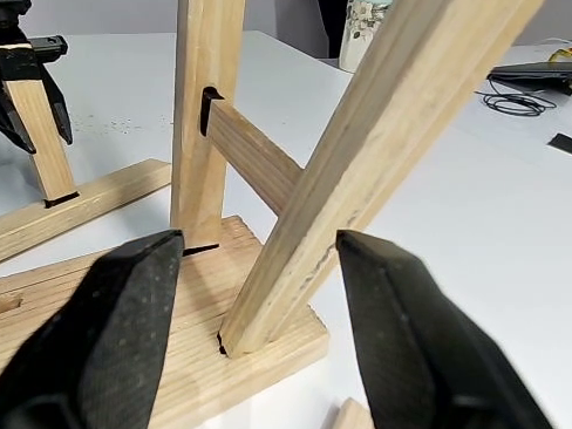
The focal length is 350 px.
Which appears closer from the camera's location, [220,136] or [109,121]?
[220,136]

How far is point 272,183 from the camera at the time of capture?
0.163m

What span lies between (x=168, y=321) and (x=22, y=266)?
0.752 ft

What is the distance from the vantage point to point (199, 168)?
0.735ft

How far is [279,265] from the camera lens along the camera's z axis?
145 mm

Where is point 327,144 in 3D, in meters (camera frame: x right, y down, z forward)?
(0.013, -0.022, 0.113)

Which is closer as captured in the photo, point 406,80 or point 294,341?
point 406,80

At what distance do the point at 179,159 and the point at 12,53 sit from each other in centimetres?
15.5

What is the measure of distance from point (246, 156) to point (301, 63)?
0.618 metres

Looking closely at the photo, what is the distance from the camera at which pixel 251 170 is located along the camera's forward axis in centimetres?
17.6

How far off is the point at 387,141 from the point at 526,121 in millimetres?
628

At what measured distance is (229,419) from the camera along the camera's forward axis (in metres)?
0.190

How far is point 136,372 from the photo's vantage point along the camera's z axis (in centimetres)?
7.1

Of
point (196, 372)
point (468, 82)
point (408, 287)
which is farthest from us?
point (196, 372)

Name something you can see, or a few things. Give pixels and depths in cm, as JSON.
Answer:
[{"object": "short bar", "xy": [34, 135], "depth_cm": 25.2}]

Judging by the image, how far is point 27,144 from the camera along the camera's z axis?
0.816 ft

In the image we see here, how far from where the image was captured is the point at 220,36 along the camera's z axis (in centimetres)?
19.6

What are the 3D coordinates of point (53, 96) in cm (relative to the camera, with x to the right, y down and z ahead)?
(-17.9, -9.1, 27.1)
